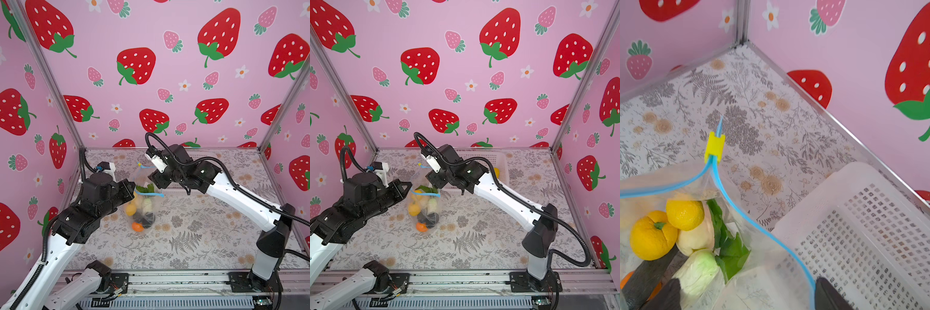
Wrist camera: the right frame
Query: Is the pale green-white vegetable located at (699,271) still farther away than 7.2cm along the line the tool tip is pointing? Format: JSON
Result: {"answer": true}
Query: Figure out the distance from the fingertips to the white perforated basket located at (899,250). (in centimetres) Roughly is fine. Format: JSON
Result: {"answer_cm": 41}
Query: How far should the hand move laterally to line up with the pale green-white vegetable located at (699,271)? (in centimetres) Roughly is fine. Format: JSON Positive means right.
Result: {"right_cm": -7}
